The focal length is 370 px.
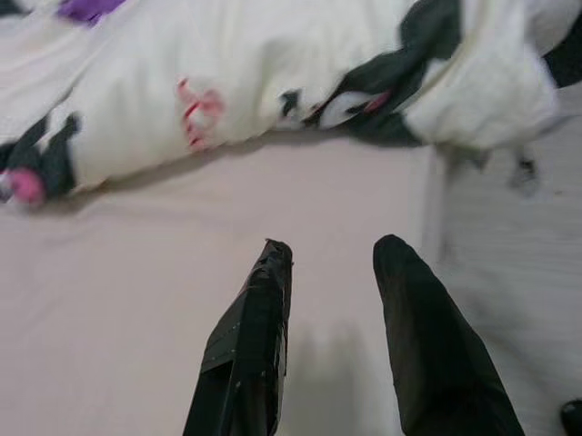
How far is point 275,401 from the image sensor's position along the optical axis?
67mm

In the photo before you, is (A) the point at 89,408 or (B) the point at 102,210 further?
(B) the point at 102,210

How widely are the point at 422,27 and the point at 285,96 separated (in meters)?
0.13

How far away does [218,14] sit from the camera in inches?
12.83

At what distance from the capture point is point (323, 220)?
35.1 centimetres

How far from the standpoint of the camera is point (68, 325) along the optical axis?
0.35 m

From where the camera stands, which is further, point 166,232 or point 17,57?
point 17,57

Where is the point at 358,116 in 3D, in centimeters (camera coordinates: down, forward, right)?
(-9.7, 35.7, 6.2)

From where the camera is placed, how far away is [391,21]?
310mm

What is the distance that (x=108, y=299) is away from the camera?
1.170ft

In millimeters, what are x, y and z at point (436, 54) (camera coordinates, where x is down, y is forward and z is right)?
(-139, 314, 121)

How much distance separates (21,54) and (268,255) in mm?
524

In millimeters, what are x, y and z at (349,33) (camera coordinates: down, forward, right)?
(-157, 315, 47)

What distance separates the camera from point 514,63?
0.32 meters

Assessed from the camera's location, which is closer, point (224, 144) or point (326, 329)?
point (326, 329)

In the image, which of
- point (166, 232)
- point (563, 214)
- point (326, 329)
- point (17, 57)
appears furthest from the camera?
point (563, 214)

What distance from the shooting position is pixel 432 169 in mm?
350

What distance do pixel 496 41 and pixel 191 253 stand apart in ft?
1.08

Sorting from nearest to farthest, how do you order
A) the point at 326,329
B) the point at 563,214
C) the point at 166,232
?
the point at 326,329 → the point at 166,232 → the point at 563,214

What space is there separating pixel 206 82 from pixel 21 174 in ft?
0.66

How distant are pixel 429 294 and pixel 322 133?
32.5 centimetres

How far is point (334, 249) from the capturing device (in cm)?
33.9

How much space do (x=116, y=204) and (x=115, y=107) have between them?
4.29 inches
